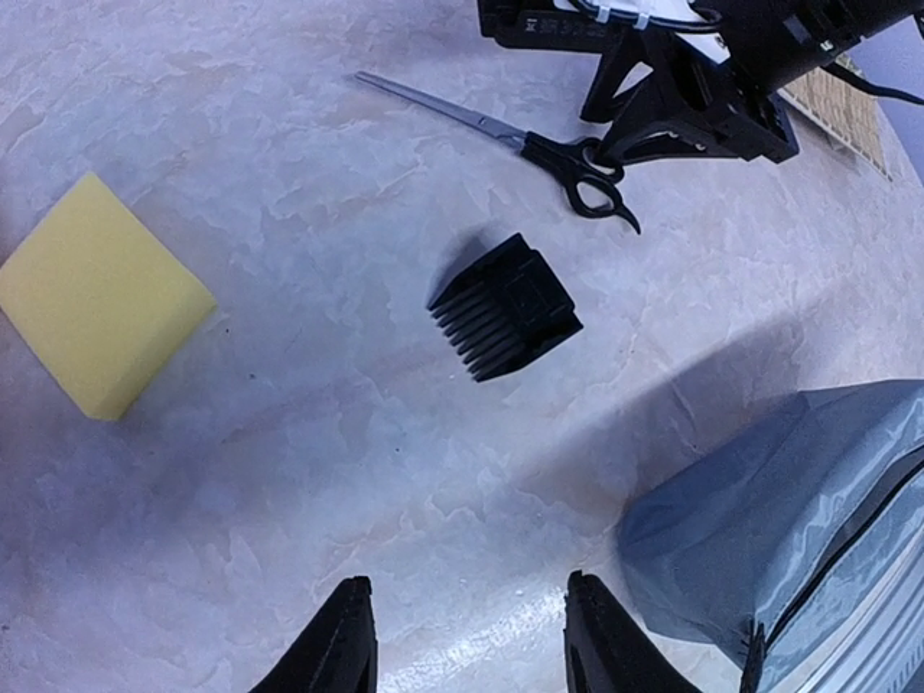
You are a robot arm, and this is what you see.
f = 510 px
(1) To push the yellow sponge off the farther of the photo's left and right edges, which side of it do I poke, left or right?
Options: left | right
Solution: left
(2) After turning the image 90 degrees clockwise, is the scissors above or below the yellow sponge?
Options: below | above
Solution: below
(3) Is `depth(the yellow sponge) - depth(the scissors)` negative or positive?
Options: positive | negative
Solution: negative
